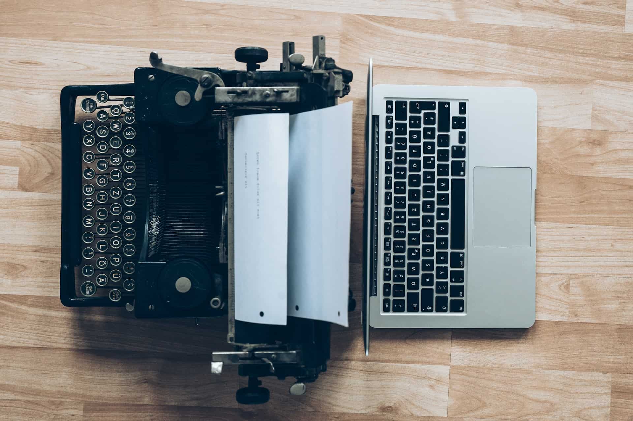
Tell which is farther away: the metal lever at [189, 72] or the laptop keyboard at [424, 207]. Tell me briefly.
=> The laptop keyboard, I'd say.
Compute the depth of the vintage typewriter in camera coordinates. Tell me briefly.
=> It's about 736 mm away.
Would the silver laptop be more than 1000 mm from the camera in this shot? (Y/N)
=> N
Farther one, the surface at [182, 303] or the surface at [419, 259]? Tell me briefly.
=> The surface at [419, 259] is more distant.
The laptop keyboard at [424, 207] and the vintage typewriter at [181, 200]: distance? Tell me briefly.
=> About 299 mm.
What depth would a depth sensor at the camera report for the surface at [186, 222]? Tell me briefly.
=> Looks like 730 mm.
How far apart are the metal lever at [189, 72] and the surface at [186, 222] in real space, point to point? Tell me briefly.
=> It comes to 175 mm.
